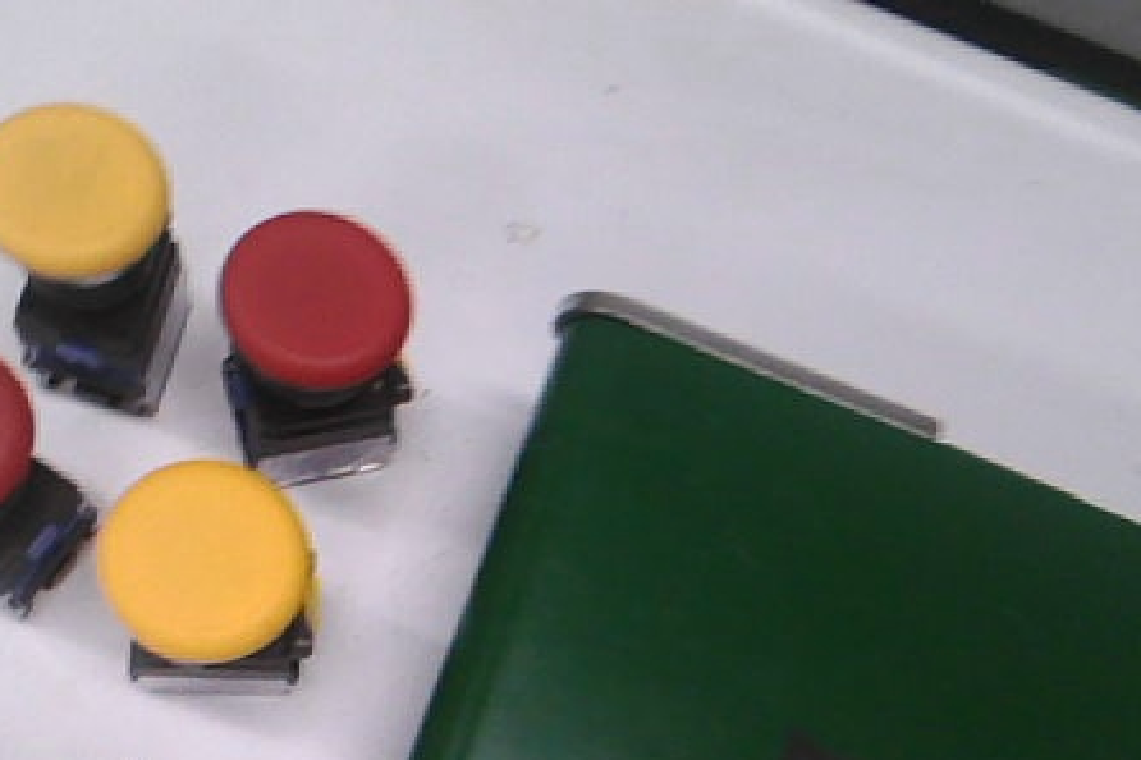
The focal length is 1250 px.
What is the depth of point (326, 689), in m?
0.299
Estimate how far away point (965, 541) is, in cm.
25.8
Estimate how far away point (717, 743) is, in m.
0.238
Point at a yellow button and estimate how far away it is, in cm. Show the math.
Location: (70, 185)
Edges: (67, 106), (67, 280)
Size in pixels = 280 - 106 = 174 px
Physical size ≈ 3.6 cm
Depth = focal length * physical size / size in pixels = 1250 * 3.6 / 174 = 25.9 cm
